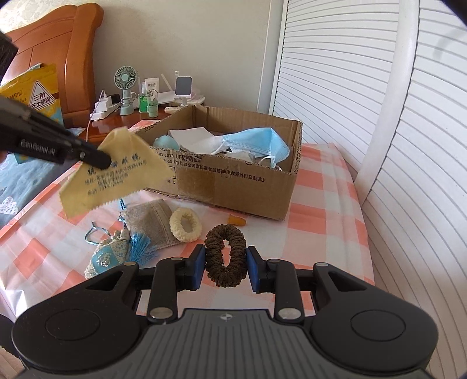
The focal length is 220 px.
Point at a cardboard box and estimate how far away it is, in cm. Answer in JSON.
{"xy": [219, 180], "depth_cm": 27.4}
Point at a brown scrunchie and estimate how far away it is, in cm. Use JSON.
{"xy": [231, 275], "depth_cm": 12.5}
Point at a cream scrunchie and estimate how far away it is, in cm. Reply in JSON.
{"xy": [188, 213], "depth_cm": 26.8}
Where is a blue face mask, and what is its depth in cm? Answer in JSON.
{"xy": [265, 142], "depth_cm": 38.9}
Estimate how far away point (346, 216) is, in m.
0.304
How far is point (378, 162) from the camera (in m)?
0.332
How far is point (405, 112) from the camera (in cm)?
24.8
